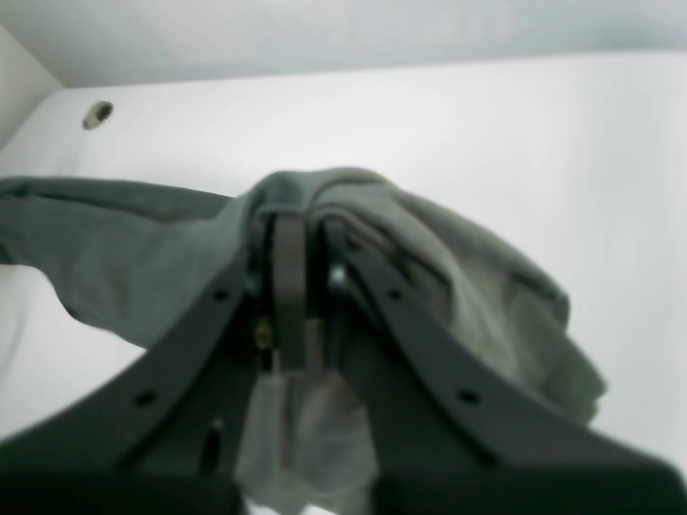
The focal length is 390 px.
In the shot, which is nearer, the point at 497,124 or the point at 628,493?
the point at 628,493

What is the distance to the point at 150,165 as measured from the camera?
1.789ft

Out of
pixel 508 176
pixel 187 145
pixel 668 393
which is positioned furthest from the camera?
pixel 187 145

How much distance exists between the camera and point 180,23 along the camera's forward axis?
0.555 meters

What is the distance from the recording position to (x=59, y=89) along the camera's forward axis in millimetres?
758

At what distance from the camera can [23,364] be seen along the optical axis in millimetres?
430

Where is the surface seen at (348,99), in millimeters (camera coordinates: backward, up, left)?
(-503, 202, -4)

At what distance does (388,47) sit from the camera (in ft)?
1.603

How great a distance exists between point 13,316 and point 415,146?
545 millimetres

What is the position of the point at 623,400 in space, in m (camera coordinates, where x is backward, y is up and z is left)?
(-0.284, -0.098, -0.190)

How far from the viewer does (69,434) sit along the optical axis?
48mm

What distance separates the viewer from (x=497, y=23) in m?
0.439

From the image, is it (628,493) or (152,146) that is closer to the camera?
(628,493)

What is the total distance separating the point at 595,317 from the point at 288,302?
0.988 ft

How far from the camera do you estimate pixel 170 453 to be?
0.173ft

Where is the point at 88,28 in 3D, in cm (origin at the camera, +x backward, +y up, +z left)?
(-61.2, 38.1, 42.5)

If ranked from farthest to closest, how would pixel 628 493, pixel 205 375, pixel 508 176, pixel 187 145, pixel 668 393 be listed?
pixel 187 145 > pixel 508 176 > pixel 668 393 > pixel 205 375 > pixel 628 493

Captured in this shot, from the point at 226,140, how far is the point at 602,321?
46.3 cm

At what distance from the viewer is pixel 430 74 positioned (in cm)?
48.8

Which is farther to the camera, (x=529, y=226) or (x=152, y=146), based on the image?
(x=152, y=146)

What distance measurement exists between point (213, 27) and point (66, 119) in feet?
1.191

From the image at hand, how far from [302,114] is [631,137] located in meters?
0.351

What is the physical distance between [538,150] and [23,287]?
25.39 inches
